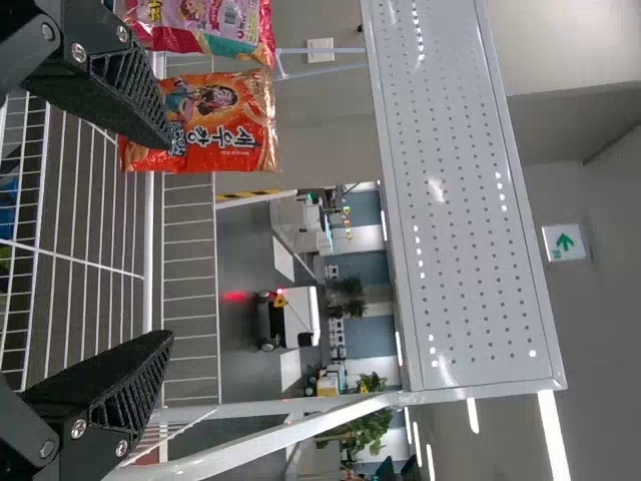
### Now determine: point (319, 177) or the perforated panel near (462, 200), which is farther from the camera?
Point (319, 177).

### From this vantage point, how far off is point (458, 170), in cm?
55.4 centimeters.

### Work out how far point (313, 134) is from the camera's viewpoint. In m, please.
1.778 meters.

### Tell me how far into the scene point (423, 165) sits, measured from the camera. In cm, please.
55.8 centimeters.

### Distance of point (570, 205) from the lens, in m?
2.357 meters.

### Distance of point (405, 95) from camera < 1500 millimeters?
Yes.

